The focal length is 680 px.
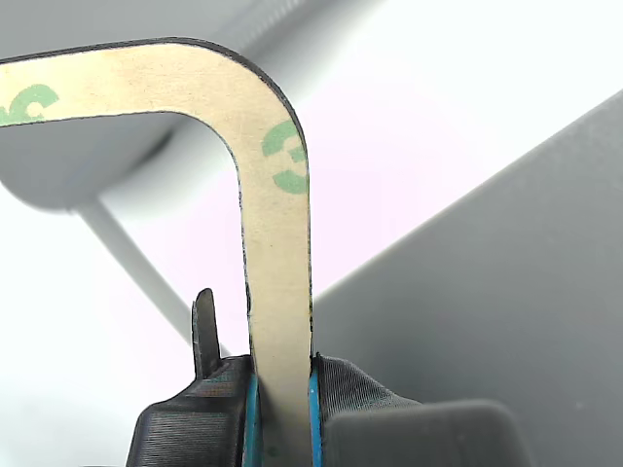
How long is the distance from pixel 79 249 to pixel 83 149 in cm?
4.6

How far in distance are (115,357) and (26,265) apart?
0.060 meters

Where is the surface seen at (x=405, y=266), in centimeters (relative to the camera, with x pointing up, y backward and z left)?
(-0.6, -25.0, -3.1)

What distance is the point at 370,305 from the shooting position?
258 mm

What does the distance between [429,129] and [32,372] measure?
8.82 inches

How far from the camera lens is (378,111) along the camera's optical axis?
230 mm

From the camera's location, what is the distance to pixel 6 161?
262 millimetres

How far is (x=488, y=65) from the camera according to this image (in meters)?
0.218

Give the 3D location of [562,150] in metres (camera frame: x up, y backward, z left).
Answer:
(0.035, -0.224, -0.086)

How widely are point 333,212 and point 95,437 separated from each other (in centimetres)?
17.4

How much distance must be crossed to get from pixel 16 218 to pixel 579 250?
0.782 ft

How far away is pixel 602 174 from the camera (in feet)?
0.735

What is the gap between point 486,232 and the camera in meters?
0.239

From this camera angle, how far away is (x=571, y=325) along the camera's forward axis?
0.247 m

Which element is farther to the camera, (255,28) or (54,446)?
(54,446)

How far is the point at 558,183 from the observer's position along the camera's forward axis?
0.228 m

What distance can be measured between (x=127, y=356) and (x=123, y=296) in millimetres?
30

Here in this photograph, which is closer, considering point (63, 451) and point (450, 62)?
point (450, 62)

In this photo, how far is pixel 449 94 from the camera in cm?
22.4

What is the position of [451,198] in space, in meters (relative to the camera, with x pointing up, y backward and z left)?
(0.018, -0.238, -0.046)
